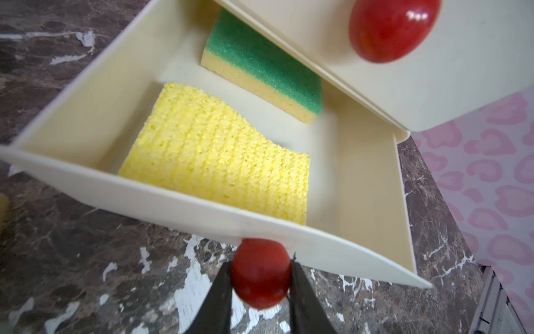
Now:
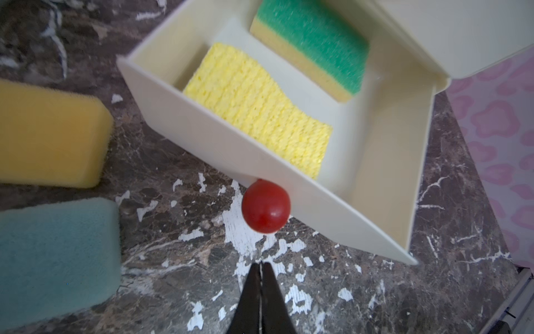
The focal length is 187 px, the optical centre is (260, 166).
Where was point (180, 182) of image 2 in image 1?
[114, 266]
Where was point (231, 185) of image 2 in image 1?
[185, 254]
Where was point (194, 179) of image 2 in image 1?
[133, 257]
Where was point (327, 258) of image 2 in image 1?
hidden
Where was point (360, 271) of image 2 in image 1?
[342, 320]
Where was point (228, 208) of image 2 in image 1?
[181, 285]
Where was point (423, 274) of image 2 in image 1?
[404, 303]
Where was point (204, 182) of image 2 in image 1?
[148, 258]
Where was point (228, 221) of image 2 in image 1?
[183, 303]
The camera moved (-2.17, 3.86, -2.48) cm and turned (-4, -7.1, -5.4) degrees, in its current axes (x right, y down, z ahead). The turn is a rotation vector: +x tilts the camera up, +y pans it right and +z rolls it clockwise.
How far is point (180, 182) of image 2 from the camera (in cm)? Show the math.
In image 1: (114, 266)
Lens distortion: small, but non-square pixels can throw off triangulation
Estimated depth ≈ 19.5 cm
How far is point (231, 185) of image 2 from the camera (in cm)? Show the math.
In image 1: (185, 254)
Lens distortion: small, but non-square pixels can throw off triangulation
Estimated depth ≈ 21.5 cm
